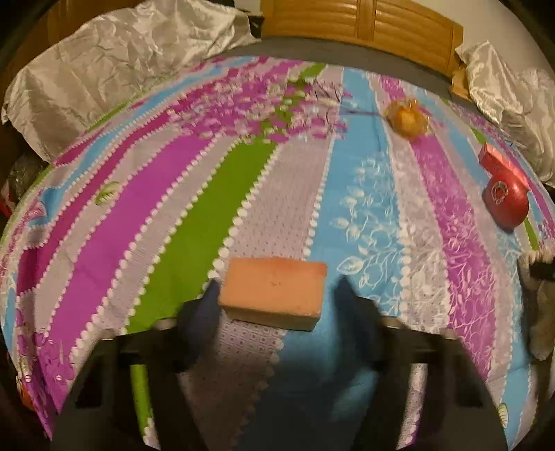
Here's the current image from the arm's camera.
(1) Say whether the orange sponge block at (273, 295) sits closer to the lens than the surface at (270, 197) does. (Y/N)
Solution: Y
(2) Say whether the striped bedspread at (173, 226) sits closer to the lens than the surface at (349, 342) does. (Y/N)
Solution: N
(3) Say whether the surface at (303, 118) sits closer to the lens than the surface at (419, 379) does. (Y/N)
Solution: N
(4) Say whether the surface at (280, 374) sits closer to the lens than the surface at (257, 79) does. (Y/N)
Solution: Y
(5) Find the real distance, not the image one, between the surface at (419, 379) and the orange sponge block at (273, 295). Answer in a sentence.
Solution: The 3D distance between the surface at (419, 379) and the orange sponge block at (273, 295) comes to 114mm.
